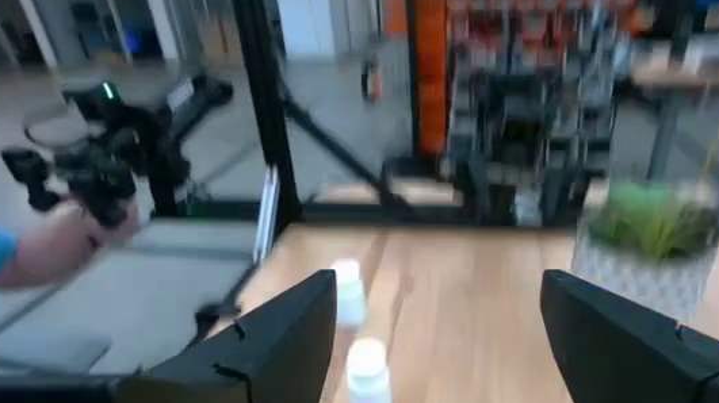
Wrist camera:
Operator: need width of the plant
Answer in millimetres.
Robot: approx. 70 millimetres
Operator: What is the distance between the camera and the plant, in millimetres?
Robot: approx. 420 millimetres
